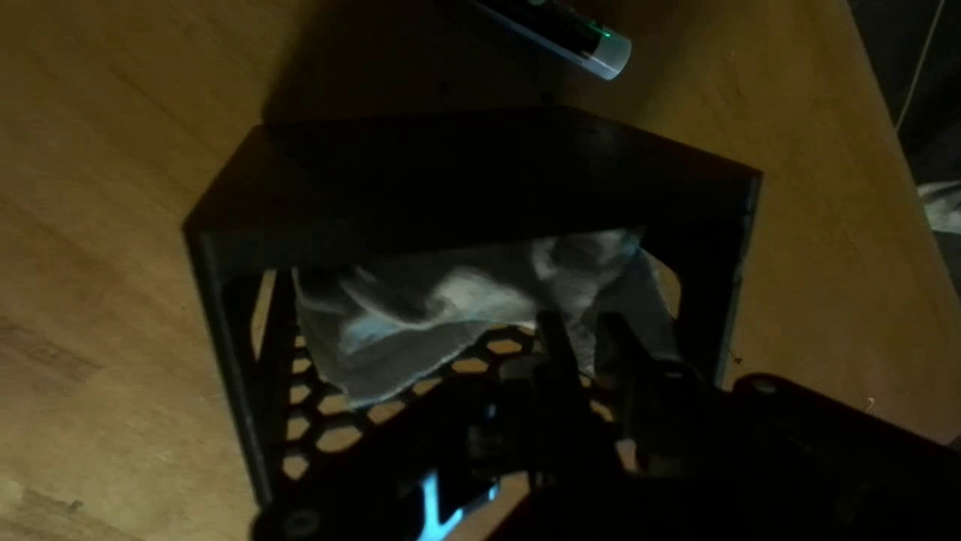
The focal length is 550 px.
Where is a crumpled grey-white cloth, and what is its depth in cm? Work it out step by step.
Pixel: (465, 297)
Edges: (306, 341), (662, 295)
Size in the image = sqrt((662 - 306)^2 + (341 - 295)^2) = 359 px
Physical size ≈ 11.0 cm
Distance = focal length * physical size / size in the image = 550 * 11.0 / 359 = 16.9 cm
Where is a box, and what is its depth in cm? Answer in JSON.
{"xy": [491, 176], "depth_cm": 13.9}
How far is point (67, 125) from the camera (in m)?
0.210
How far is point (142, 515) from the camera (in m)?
0.288
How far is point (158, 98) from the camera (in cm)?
21.4
